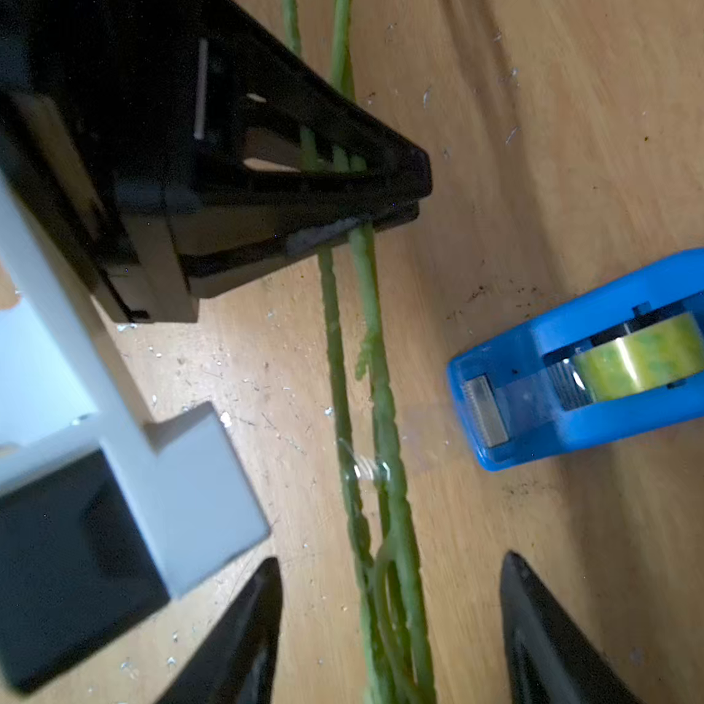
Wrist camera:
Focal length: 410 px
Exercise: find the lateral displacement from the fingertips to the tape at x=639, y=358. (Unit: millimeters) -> 86 mm right
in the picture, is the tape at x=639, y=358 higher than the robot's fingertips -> yes
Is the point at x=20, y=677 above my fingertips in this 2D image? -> no
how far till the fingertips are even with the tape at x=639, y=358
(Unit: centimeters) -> 6.1 cm
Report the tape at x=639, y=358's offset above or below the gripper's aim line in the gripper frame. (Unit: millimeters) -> 22 mm up
